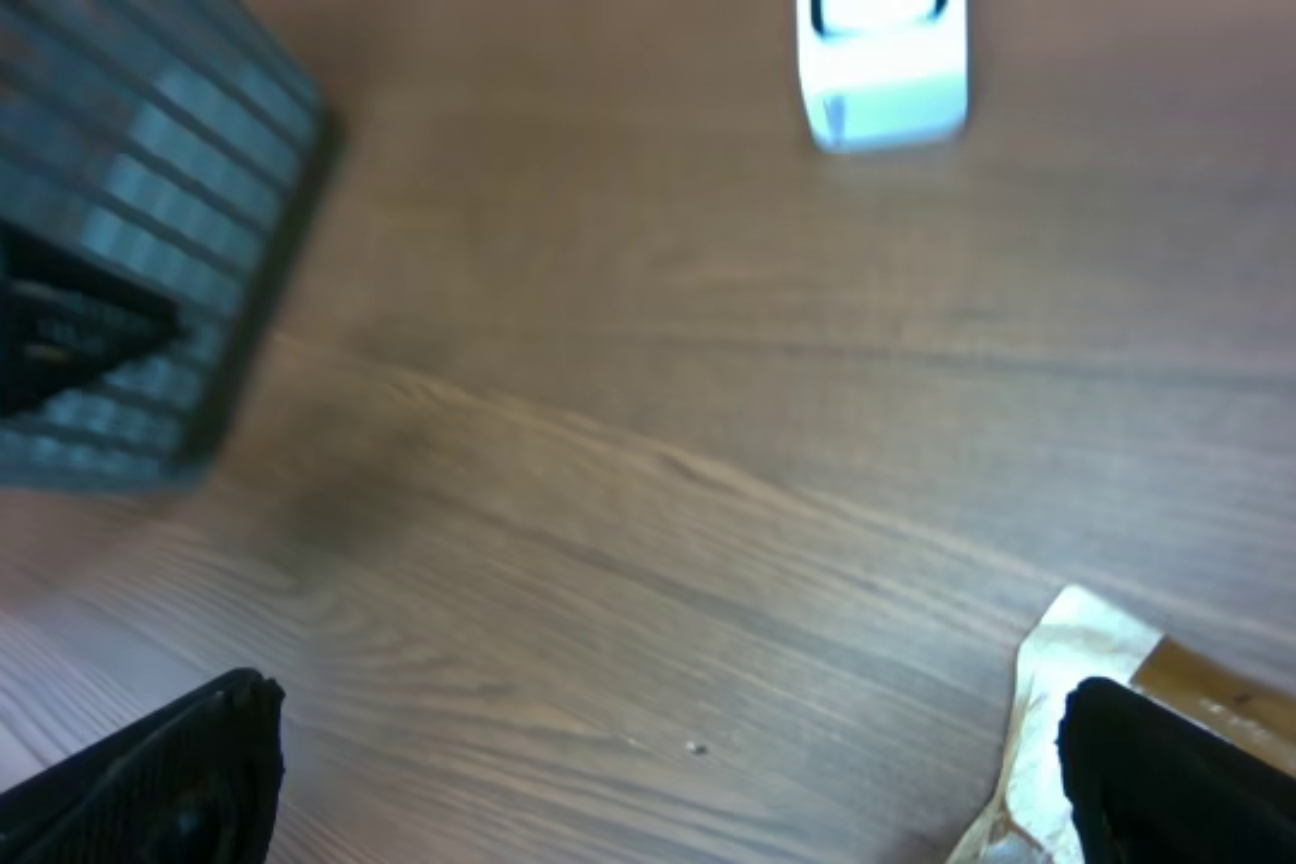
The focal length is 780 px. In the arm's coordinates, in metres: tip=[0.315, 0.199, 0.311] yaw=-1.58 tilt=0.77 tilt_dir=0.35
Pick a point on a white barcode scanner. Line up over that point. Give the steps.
White barcode scanner: pixel (879, 46)
Going straight down, the gripper lands at: (900, 671)
Gap right in the image ≈ 0.016 m (measured in the arm's xy plane; from this camera angle, the point appears left of the landing spot)
Gap up in the image ≈ 0.313 m
Image right, in the arm's axes = (cos(yaw), sin(yaw)) = (cos(-1.58), sin(-1.58)) = (-0.009, -1.000)
Image up, in the arm's axes = (-sin(yaw), cos(yaw)) = (1.000, -0.009)
Move = gap right × image right + gap up × image up = 0.016 × (-0.009, -1.000) + 0.313 × (1.000, -0.009) = (0.313, -0.019) m
New position = tip + move = (0.315, 0.199) + (0.313, -0.019) = (0.628, 0.180) m
Distance to move = √(0.313² + (-0.019)²) = 0.314 m
Lined up already (within 0.02 m)? 0.314 ≥ 0.02, so no
